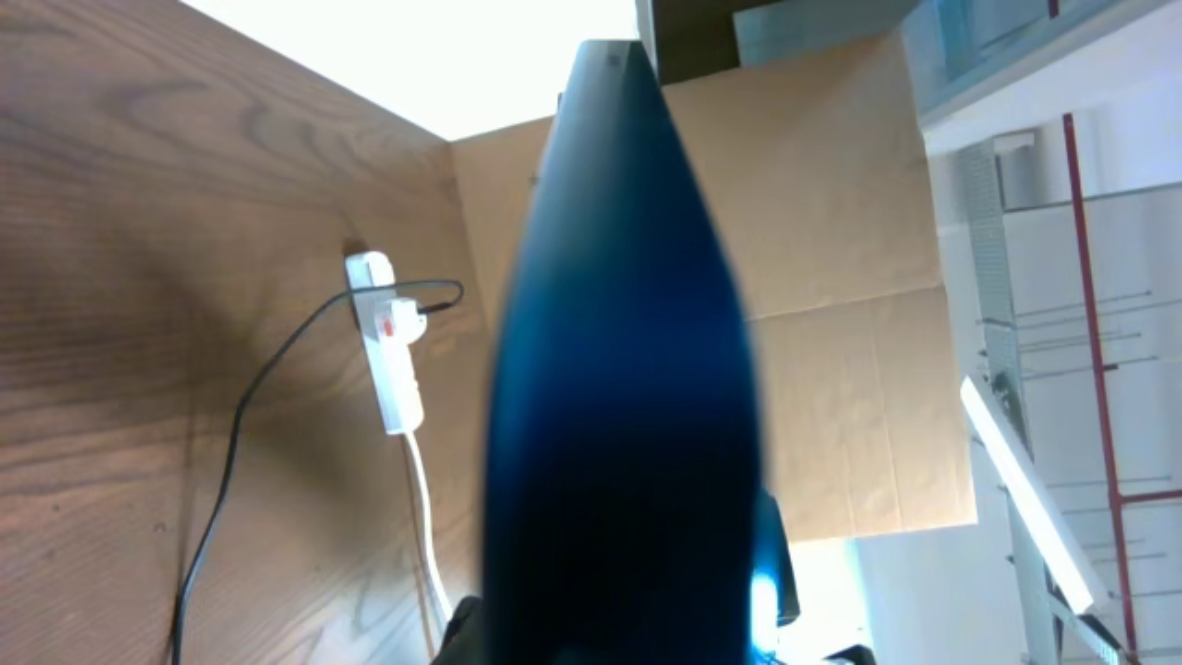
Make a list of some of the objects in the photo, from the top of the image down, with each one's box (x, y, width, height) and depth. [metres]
brown cardboard box: [452, 35, 523, 504], 0.947 m
white power plug: [345, 251, 82, 183], 0.638 m
white tube light: [960, 377, 148, 238], 2.347 m

